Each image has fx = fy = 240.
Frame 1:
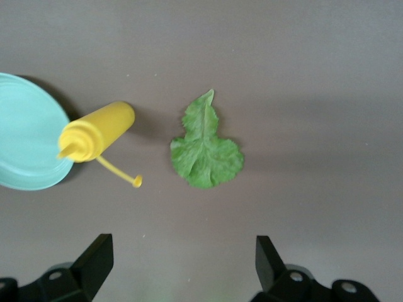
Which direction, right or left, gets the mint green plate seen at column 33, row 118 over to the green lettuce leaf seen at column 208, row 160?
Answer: Right
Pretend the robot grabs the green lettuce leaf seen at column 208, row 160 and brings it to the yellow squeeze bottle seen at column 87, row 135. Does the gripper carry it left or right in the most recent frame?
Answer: Left
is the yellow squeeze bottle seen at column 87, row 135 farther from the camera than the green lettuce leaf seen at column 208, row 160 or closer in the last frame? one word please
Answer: Closer
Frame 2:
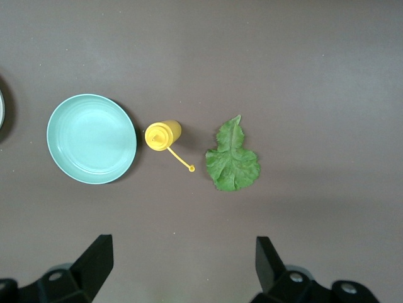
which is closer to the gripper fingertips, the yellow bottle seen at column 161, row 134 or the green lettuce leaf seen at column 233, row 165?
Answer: The yellow bottle
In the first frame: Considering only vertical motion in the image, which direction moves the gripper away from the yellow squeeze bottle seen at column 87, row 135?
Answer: Down
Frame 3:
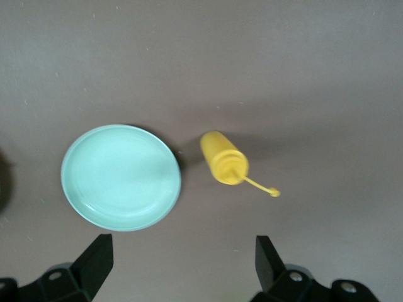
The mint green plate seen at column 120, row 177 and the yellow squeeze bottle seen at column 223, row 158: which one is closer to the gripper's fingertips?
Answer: The yellow squeeze bottle
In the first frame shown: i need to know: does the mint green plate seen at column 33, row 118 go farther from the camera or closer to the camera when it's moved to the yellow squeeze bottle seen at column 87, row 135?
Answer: Closer
